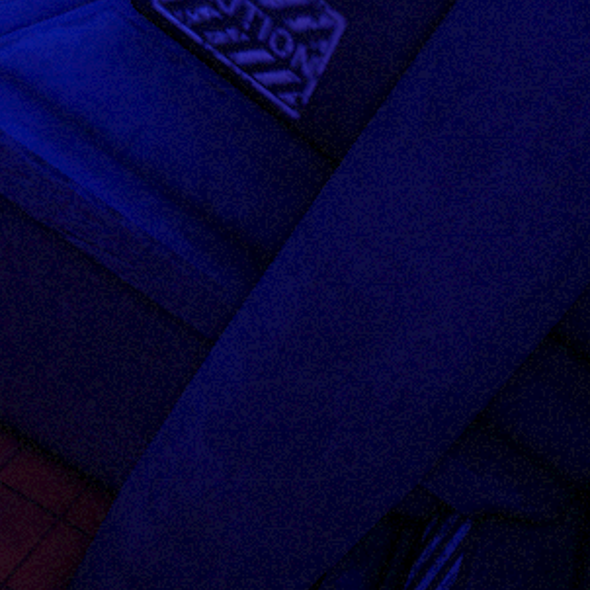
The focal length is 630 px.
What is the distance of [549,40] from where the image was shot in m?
2.36

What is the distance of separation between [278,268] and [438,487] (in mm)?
1777

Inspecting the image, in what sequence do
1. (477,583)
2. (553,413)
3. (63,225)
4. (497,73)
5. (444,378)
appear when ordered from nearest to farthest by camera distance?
1. (497,73)
2. (444,378)
3. (477,583)
4. (553,413)
5. (63,225)

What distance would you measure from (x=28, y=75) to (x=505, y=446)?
324 centimetres

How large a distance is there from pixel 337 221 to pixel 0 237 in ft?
9.23

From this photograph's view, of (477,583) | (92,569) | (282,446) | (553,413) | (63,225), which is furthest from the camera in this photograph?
(92,569)

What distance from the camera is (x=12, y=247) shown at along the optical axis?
458cm

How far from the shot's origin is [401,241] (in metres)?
2.50

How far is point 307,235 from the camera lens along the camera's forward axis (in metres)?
2.73

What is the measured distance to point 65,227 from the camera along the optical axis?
12.2 ft

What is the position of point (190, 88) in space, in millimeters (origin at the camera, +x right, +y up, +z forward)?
(-500, 1056, 3552)

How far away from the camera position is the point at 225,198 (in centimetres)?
357

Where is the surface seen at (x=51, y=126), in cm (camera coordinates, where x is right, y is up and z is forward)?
(-119, 83, 358)

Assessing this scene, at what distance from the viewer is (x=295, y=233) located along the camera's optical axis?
9.12 ft

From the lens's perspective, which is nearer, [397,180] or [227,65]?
[397,180]

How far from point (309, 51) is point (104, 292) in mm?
2132

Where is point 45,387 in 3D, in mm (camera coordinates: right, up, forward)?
(-2009, -813, 5646)

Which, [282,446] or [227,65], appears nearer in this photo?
[282,446]

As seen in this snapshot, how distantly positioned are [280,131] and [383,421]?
171cm

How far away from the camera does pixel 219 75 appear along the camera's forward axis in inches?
141

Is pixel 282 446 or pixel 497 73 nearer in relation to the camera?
pixel 497 73

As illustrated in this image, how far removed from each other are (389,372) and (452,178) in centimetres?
84

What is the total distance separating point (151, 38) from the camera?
356 cm
